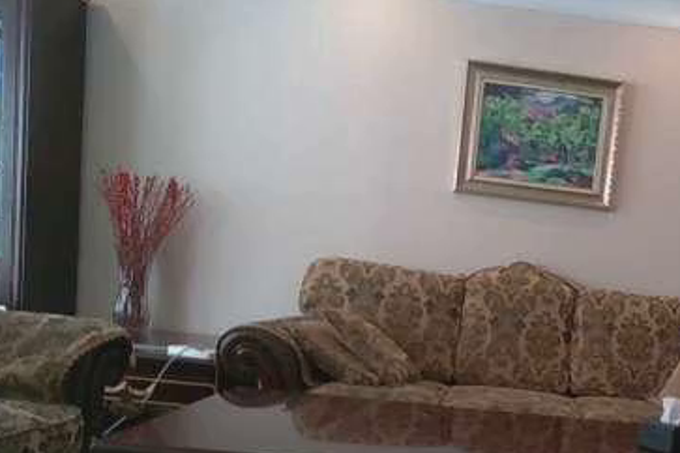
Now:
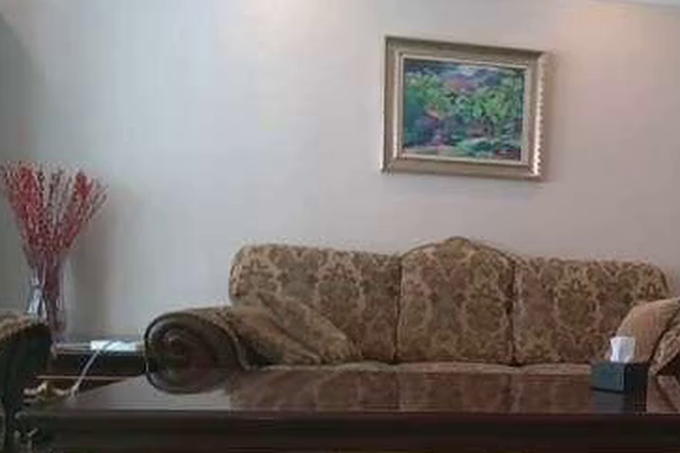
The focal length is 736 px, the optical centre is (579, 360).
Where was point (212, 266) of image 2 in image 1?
[285, 272]
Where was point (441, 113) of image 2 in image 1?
[516, 138]
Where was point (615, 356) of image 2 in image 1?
[666, 416]
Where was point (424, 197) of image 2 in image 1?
[493, 220]
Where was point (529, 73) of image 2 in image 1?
[606, 103]
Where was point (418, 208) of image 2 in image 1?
[487, 231]
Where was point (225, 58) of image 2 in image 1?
[314, 75]
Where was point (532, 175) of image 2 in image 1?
[602, 204]
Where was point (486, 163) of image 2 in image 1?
[556, 190]
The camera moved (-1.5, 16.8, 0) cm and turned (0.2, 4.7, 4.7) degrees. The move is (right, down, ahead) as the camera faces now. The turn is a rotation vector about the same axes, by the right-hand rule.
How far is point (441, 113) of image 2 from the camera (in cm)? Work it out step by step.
In image 1: (516, 138)
Lens distortion: small
Corrected for the turn = (516, 138) rotated by (-0.2, -4.7, -4.7) degrees = (437, 147)
Shift in y = 147 - 113 = 34 px
Pixels from centre = 147 - 360 = -213 px
Depth = (focal length * move down - pixels from centre * move ahead) / shift = (736 * 16.8 - (-213) * 0) / 34 = (12364.8 - 0) / 34 = 12364.8 / 34 = 363.7 cm
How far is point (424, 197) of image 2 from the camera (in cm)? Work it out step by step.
In image 1: (493, 220)
Lens distortion: small
Corrected for the turn = (493, 220) rotated by (-0.2, -4.7, -4.7) degrees = (420, 231)
Shift in y = 231 - 197 = 34 px
Pixels from centre = 231 - 360 = -129 px
Depth = (focal length * move down - pixels from centre * move ahead) / shift = (736 * 16.8 - (-129) * 0) / 34 = (12364.8 - 0) / 34 = 12364.8 / 34 = 363.7 cm
